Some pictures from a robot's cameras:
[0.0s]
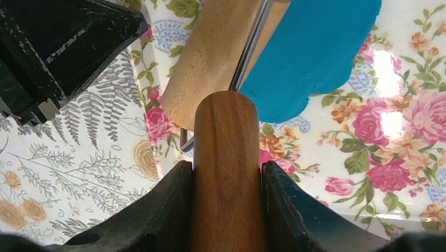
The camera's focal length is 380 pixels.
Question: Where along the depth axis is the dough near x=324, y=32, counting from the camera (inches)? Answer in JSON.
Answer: {"estimate_in": 8.5}

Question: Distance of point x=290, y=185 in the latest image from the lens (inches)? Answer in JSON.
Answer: {"estimate_in": 4.5}

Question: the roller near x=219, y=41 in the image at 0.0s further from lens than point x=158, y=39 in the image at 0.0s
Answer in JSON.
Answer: {"estimate": false}

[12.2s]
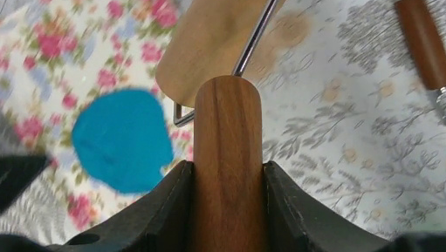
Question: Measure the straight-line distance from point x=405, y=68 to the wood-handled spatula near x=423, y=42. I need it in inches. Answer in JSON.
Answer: {"estimate_in": 1.3}

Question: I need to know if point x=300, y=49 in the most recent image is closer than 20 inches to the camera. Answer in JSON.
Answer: {"estimate": true}

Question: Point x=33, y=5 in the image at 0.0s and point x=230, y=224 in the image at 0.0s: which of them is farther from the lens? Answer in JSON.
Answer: {"estimate": "point x=33, y=5 in the image at 0.0s"}

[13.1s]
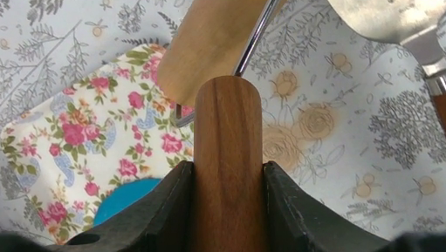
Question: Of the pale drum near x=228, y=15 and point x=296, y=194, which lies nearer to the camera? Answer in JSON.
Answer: {"estimate": "point x=296, y=194"}

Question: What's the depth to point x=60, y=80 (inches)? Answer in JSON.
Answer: {"estimate_in": 14.2}

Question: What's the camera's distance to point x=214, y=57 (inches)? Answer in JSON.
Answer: {"estimate_in": 7.6}

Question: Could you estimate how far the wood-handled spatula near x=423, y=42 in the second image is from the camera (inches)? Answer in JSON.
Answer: {"estimate_in": 11.3}

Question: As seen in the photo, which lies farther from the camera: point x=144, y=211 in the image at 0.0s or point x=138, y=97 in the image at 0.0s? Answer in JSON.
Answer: {"estimate": "point x=138, y=97 in the image at 0.0s"}

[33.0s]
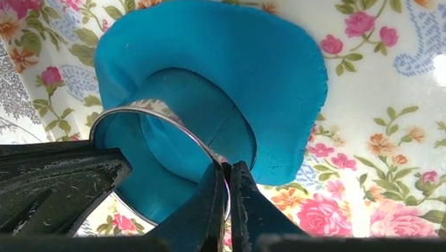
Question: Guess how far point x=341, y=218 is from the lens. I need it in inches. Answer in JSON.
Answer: {"estimate_in": 6.9}

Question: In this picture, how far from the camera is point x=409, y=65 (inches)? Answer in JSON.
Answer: {"estimate_in": 4.9}

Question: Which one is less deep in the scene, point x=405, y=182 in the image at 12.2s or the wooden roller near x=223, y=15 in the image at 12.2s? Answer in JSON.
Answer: {"estimate": "wooden roller near x=223, y=15 in the image at 12.2s"}

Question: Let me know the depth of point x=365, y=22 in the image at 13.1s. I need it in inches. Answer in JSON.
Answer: {"estimate_in": 10.2}

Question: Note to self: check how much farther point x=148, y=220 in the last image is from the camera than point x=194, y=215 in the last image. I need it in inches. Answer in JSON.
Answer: {"estimate_in": 3.5}

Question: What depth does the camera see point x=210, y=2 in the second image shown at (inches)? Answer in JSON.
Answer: {"estimate_in": 7.1}

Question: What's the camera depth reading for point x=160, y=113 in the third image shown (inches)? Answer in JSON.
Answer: {"estimate_in": 13.2}

